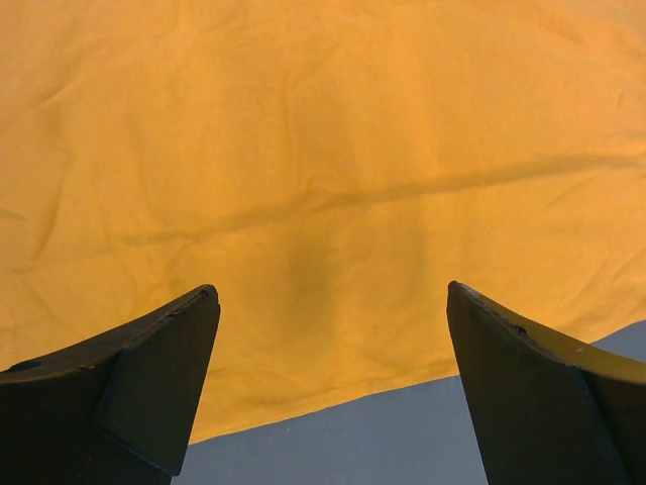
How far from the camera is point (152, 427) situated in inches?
3.80

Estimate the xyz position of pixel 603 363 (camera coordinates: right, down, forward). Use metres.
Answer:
(0.052, 0.023, 0.074)

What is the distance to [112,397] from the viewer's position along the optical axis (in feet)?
0.26

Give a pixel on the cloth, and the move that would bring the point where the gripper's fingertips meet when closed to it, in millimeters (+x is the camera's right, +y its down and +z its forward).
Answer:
(304, 132), offset (-15, -82, 76)

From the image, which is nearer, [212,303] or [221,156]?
[212,303]

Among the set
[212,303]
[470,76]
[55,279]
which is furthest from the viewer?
[470,76]

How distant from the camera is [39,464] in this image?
6.4 cm

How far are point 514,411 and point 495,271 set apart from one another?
0.505 ft

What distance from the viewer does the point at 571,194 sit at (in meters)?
0.24

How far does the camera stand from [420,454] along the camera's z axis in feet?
0.76

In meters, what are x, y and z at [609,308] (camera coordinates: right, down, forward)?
(0.175, 0.041, 0.242)

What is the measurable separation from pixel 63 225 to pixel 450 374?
0.769 feet

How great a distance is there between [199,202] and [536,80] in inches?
8.43

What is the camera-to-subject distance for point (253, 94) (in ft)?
0.73

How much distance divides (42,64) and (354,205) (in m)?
0.19

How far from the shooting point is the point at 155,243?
0.711 ft

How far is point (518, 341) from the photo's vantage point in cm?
9.1

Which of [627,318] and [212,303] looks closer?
[212,303]
